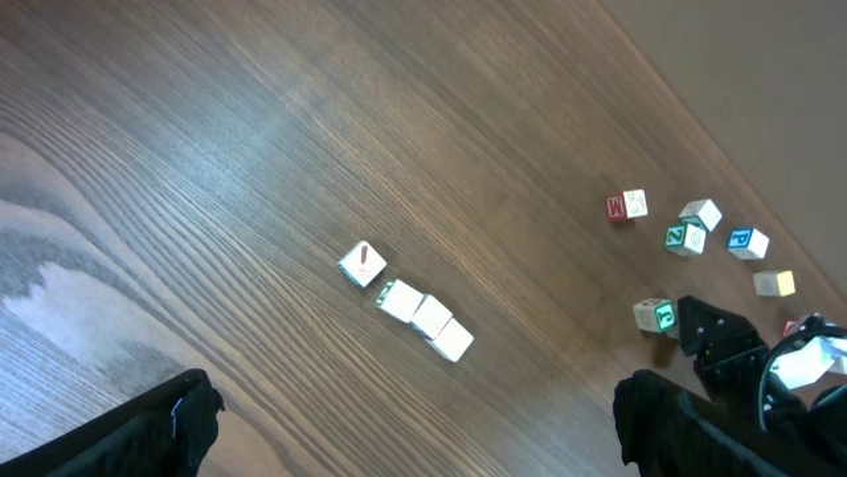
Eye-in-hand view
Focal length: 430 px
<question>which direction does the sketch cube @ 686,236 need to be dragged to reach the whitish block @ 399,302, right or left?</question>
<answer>left</answer>
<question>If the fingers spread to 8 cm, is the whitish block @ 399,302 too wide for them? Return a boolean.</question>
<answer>false</answer>
